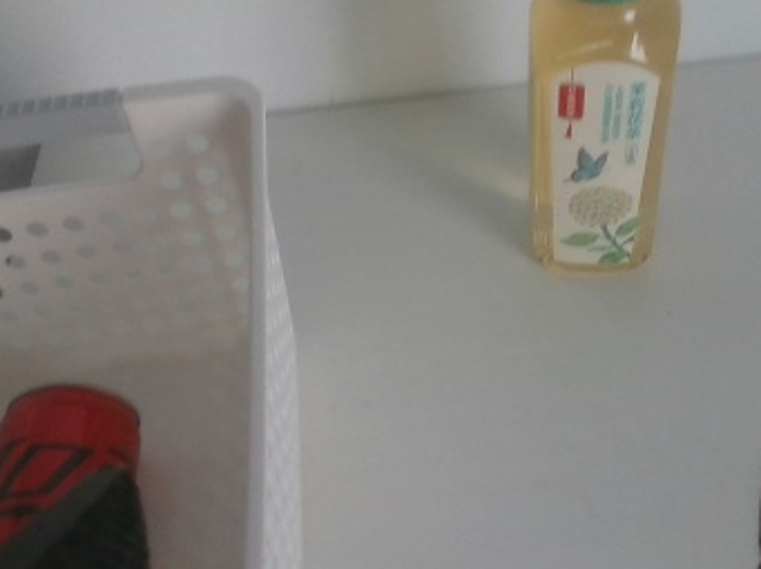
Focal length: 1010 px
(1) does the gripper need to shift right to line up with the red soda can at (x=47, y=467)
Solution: No.
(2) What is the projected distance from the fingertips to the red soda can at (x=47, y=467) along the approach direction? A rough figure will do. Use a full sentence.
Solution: For the fingertips to be even with the red soda can at (x=47, y=467), the arm must advance 9in.
